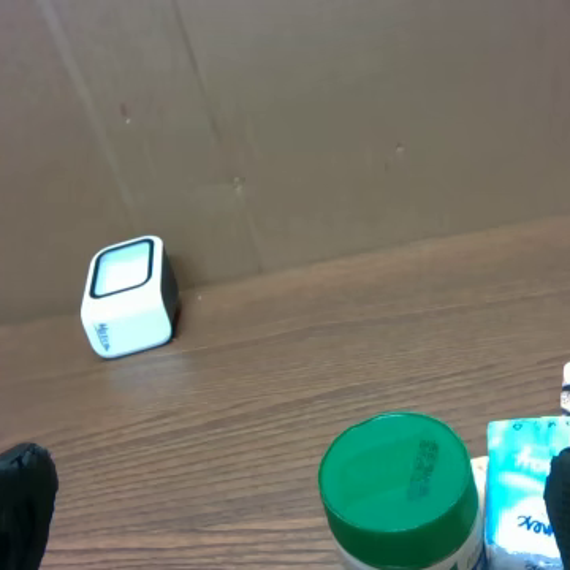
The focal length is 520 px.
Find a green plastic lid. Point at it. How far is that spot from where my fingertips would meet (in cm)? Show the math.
Where the fingertips would meet: at (303, 471), depth ≈ 9.5 cm
Green plastic lid: at (398, 491), depth ≈ 20.7 cm
Forward = object depth − fingertip depth = 20.7 − 9.5 = 11.2 cm
Right of the fingertips ≈ 3.8 cm
Down from the fingertips ≈ 5.0 cm
Distance = √(forward² + right² + down²) = √(11.2² + 3.8² + 5.0²) = 12.8 cm
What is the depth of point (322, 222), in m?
0.625
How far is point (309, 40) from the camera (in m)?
0.532
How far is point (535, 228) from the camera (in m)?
0.568
